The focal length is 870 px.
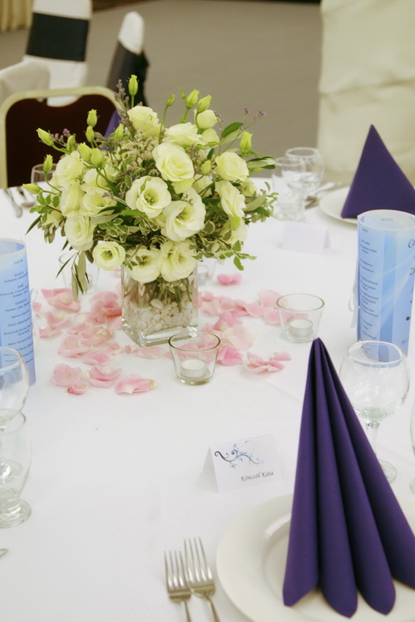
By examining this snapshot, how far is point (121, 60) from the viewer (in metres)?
3.86

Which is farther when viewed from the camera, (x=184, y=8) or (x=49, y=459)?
(x=184, y=8)

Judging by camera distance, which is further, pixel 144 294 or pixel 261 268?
pixel 261 268

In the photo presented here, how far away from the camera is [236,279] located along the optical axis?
183 centimetres

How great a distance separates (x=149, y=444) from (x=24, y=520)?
24cm

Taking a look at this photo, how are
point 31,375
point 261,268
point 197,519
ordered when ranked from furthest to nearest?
point 261,268 > point 31,375 > point 197,519

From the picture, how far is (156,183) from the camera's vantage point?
1.34 meters

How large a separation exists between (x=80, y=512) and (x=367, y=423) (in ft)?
1.36

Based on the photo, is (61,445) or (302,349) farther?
(302,349)

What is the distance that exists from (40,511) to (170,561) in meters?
0.20

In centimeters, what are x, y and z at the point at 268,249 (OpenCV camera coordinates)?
(14, -14, 200)

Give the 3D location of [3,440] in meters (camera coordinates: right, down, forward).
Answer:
(-0.25, 0.16, 1.06)

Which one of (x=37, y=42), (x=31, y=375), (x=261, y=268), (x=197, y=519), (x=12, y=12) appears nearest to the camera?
(x=197, y=519)

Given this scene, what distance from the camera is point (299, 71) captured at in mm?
8204

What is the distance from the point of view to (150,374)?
1476 millimetres

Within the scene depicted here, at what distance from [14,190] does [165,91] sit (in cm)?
539

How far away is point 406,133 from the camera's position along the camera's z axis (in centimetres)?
410

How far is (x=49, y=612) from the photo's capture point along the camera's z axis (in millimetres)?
969

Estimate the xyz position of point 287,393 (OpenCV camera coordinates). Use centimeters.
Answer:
(13, 13, 142)

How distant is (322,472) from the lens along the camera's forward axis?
3.26 ft

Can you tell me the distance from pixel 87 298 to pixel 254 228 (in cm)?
56

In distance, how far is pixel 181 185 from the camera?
4.45 feet

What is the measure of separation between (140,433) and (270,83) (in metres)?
6.87
